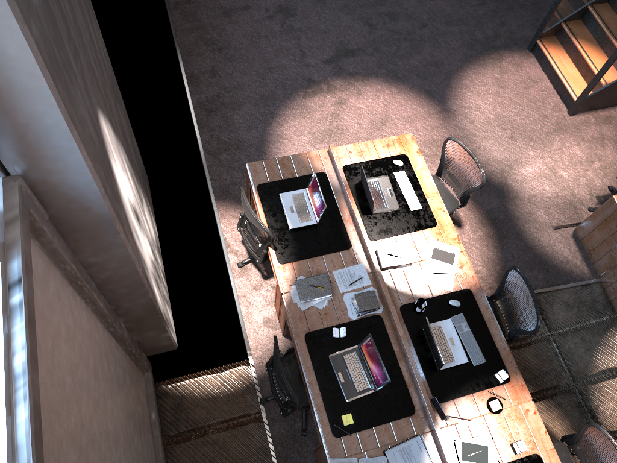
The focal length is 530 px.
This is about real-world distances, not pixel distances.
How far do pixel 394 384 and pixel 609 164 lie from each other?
420cm

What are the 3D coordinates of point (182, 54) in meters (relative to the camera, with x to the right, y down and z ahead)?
(-1.57, -2.20, 6.66)

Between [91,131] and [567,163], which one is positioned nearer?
[91,131]

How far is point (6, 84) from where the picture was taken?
1785mm

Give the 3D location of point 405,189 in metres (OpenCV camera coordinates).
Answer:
(0.93, -0.40, 5.12)

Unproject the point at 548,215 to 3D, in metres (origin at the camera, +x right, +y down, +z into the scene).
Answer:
(2.70, -0.18, 6.02)

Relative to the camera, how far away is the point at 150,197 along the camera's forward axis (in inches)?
216

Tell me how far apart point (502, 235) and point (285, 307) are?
2.76 metres

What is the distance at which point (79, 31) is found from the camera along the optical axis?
9.14 feet

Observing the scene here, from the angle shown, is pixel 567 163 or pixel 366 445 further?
pixel 567 163

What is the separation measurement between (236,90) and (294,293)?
304cm

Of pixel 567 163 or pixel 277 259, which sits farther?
pixel 567 163

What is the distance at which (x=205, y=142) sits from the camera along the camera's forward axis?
6086 millimetres

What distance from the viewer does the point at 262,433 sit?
472cm

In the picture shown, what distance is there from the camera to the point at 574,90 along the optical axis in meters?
6.69

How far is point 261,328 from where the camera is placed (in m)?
5.13

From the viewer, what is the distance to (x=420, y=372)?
4.34m

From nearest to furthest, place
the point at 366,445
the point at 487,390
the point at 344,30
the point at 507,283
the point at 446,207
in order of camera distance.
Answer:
the point at 366,445, the point at 487,390, the point at 507,283, the point at 446,207, the point at 344,30

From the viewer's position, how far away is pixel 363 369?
4.28 meters

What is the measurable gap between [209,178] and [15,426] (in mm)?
4308

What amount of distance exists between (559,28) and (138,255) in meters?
6.35

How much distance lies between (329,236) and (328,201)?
1.20 feet

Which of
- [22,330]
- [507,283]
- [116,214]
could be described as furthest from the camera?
[507,283]
